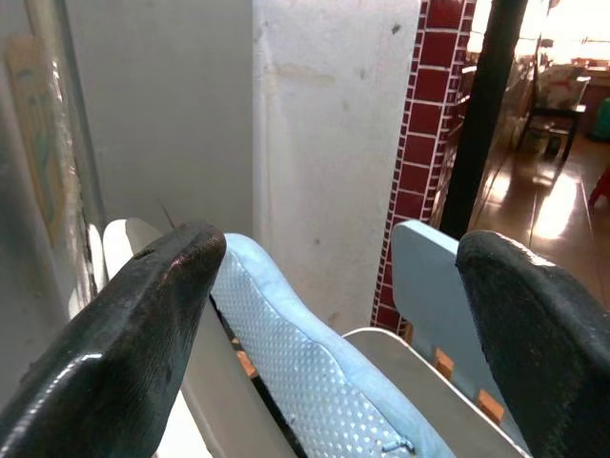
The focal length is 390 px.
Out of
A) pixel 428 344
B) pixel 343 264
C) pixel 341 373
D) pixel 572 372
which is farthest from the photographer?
pixel 343 264

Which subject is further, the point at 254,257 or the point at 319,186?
the point at 319,186

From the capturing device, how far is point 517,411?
3.03 inches

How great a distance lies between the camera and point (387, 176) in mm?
740

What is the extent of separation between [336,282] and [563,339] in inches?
33.50

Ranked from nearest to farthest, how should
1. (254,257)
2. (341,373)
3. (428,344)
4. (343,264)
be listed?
1. (341,373)
2. (254,257)
3. (428,344)
4. (343,264)

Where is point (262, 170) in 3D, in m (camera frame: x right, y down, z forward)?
(-0.098, -0.126, 0.912)

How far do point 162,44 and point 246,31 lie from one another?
24.6 cm

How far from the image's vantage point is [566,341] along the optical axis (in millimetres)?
62

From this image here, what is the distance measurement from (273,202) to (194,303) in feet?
2.779

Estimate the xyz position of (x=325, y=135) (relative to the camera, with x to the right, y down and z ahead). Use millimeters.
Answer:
(43, -179, 789)

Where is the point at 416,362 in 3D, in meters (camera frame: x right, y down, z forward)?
(0.183, 0.226, 0.632)

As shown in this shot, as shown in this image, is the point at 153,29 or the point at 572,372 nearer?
the point at 572,372

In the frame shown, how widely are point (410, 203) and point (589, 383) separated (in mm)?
684

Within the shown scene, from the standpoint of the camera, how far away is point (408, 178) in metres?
0.706

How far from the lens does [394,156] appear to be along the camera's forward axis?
714mm

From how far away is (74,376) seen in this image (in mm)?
55

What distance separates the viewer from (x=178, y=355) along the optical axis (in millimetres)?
79

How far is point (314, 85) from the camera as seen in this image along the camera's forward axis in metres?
0.763

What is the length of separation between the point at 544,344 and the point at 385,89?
0.671 m

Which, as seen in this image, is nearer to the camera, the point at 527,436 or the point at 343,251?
the point at 527,436

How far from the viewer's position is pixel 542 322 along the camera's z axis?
68 mm

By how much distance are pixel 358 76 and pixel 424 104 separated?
0.136m
